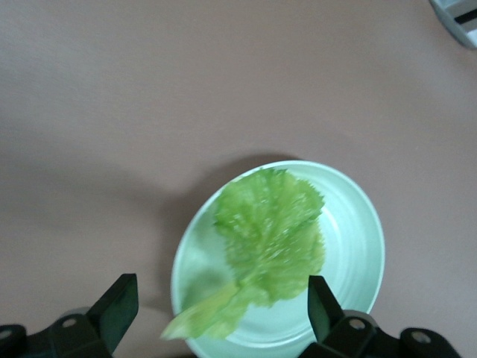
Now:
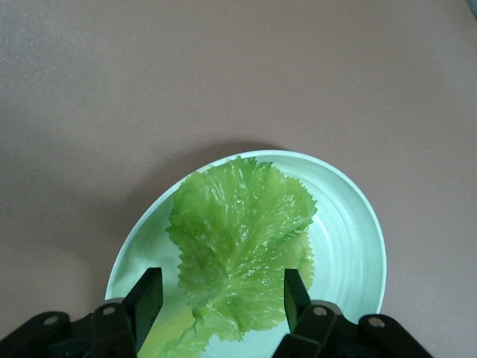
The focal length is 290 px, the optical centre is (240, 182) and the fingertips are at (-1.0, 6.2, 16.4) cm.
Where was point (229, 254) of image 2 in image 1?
[258, 241]
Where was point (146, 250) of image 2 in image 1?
[200, 240]
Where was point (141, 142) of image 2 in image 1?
[187, 160]
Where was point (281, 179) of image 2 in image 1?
[294, 181]
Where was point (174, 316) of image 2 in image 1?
[222, 287]
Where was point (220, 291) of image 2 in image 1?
[254, 269]
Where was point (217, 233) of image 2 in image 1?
[249, 225]
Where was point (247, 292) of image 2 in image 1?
[274, 270]
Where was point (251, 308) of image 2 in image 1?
[277, 282]
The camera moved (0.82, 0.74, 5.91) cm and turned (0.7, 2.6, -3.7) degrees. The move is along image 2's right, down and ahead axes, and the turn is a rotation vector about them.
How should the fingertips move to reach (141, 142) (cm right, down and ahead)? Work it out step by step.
Same point in image 1: (187, 160)
Lens distortion: small
Without the rotation = (187, 160) rotated by (-0.7, -2.6, 3.7) degrees = (175, 160)
Disparity in x = 175 - 141 = 34 px
Pixels from centre = 175 - 240 = -65 px
Depth = (focal length * move right - pixels from centre * move ahead) / disparity = (290 * 0.82 - (-65) * 5.91) / 34 = (237.8 - (-384.15)) / 34 = 621.95 / 34 = 18.3 cm
Right of the camera = (x - centre x) * depth / focal length = (141 - 240) * 18.3 / 290 = -6.2 cm
Down from the camera = (y - centre y) * depth / focal length = (142 - 182) * 18.3 / 290 = -2.5 cm
From the fingertips = (right, down, depth) - fingertips = (-6.2, -2.5, 18.3) - (-1.0, 6.2, 16.4) = (-5.2, -8.7, 1.9) cm
Between the fingers? no
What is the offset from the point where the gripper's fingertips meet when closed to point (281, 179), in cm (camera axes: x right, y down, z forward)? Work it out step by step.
Same point in image 1: (294, 181)
Lens distortion: small
Without the rotation = (294, 181) rotated by (-0.7, -2.6, 3.7) degrees = (280, 188)
Disparity in y = 188 - 179 = 9 px, too small to triangulate
Depth: about 18.0 cm
Right of the camera = (x - centre x) * depth / focal length = (281 - 240) * 18.0 / 290 = 2.5 cm
Down from the camera = (y - centre y) * depth / focal length = (179 - 182) * 18.0 / 290 = -0.2 cm
From the fingertips = (right, down, depth) - fingertips = (2.5, -0.2, 18.0) - (-1.0, 6.2, 16.4) = (3.5, -6.4, 1.6) cm
Between the fingers? no
